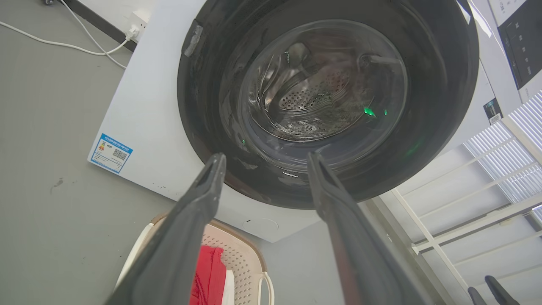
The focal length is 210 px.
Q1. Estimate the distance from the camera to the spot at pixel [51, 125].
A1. 20.4 inches.

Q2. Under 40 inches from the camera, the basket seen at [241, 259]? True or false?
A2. True.

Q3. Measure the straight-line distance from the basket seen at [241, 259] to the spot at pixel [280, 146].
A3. 12.0 inches.

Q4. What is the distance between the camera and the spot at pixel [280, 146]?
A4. 19.3 inches.

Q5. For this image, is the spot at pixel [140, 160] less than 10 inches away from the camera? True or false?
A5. False.

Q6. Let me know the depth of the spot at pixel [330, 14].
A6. 11.7 inches.

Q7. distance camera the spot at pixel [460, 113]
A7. 14.0 inches.

